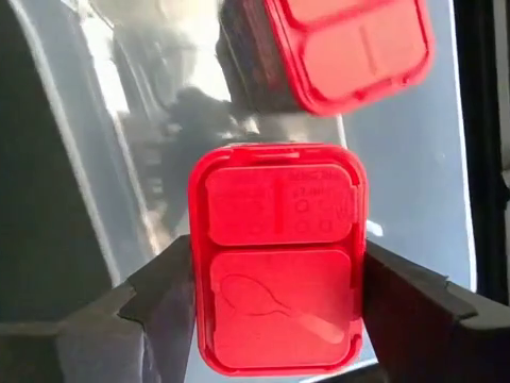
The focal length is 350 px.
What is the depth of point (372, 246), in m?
0.097
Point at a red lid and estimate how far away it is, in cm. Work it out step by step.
Location: (217, 265)
Edge pixels: (192, 260), (362, 260)
Size in the image = 362 - 192 = 170 px
Real size ~ 4.5 cm
Depth = focal length * real size / size in the image = 350 * 4.5 / 170 = 9.3 cm
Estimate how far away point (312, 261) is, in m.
0.088
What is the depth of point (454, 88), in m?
0.205
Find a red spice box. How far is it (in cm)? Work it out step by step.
Location: (277, 255)
Edge pixels: (192, 260), (362, 260)
Size in the image = 362 - 192 = 170 px
Real size ~ 4.5 cm
Depth = focal length * real size / size in the image = 350 * 4.5 / 170 = 9.3 cm
